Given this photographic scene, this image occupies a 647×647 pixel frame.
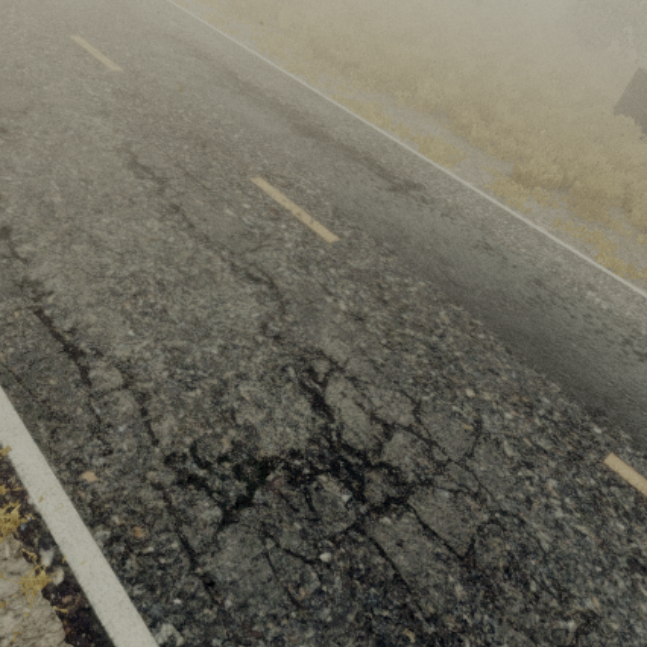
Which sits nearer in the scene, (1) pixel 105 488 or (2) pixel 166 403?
(1) pixel 105 488

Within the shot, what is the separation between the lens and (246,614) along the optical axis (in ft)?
8.55

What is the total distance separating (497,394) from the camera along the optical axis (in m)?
4.34

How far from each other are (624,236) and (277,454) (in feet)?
26.0

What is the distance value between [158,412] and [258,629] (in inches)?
64.1

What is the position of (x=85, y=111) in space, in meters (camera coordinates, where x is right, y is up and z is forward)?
(-3.11, 2.73, 6.68)

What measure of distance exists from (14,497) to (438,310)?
3980 mm

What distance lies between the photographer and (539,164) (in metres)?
9.65

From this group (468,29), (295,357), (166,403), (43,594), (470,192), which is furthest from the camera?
(468,29)

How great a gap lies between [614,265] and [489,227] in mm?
2050

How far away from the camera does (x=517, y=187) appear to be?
29.0 ft

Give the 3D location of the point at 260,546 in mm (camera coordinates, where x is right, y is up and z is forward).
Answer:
(-392, -1390, 2900)

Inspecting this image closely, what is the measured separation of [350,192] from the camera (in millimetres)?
6731

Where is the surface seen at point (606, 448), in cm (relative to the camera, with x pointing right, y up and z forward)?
(246, -110, 412)

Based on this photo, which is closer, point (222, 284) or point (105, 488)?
point (105, 488)

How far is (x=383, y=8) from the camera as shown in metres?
18.7

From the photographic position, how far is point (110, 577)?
2.63 m

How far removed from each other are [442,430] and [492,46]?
17306mm

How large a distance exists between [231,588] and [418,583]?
1156mm

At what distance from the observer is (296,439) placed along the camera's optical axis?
11.6 feet

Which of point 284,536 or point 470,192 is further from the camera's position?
point 470,192

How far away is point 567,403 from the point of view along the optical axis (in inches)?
176

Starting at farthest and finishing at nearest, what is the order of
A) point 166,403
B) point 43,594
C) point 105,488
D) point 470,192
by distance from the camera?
point 470,192 → point 166,403 → point 105,488 → point 43,594
